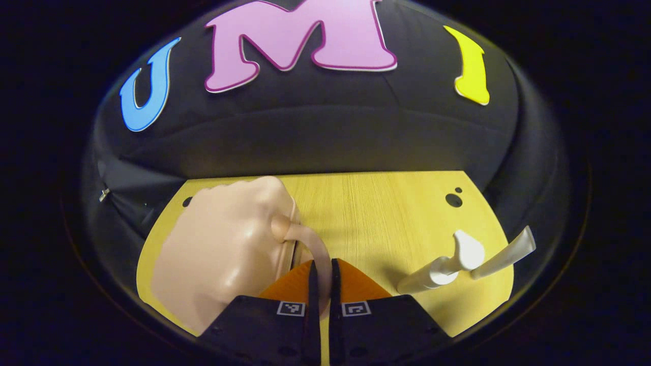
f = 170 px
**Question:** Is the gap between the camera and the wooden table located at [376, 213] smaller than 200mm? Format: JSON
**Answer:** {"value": false}

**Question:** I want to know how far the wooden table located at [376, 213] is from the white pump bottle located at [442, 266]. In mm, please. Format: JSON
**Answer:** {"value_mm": 246}

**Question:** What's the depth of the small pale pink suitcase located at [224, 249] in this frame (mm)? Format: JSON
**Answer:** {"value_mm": 136}

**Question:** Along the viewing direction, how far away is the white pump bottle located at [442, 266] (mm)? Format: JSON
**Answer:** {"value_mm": 122}

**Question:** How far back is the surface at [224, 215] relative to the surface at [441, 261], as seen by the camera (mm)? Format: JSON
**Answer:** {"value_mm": 52}

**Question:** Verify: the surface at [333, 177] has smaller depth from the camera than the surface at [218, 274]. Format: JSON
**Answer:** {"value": false}

